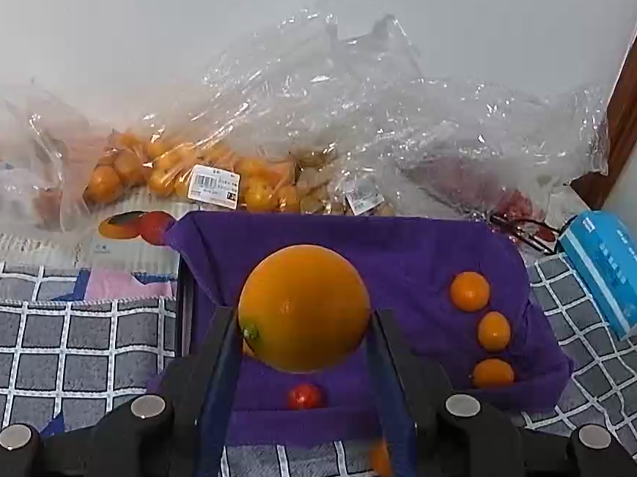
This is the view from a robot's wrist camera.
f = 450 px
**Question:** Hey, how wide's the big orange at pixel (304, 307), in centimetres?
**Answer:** 3.3 centimetres

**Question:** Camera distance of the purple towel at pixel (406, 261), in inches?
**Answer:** 17.6 inches

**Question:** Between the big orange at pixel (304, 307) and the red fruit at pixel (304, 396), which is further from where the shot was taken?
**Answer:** the red fruit

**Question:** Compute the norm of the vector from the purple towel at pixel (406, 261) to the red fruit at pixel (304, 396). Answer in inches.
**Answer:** 7.7 inches

